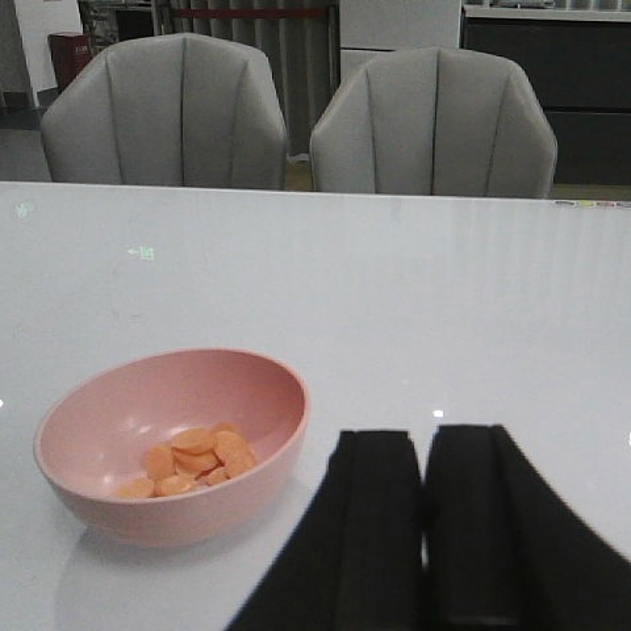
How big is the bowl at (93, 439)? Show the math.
True size ≈ 12.6 cm
Opposite edges: (56, 491), (307, 399)
Apparent size = √((307 − 56)² + (491 − 399)²) = 267 px
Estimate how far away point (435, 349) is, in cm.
52.5
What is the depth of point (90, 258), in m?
0.674
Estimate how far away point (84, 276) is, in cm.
63.3
